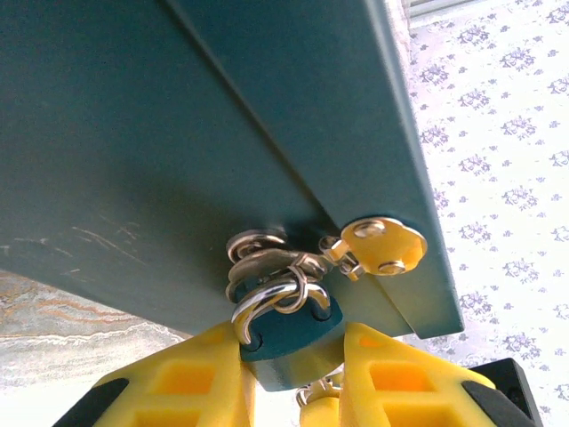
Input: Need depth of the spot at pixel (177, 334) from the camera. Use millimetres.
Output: 155
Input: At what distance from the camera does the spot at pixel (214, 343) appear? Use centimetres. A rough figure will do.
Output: 8
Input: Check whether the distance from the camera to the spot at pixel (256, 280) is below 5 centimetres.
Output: No.
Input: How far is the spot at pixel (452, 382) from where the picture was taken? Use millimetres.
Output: 62
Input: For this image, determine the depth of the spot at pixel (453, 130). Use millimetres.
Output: 618
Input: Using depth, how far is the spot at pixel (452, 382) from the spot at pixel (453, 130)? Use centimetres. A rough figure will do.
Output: 64
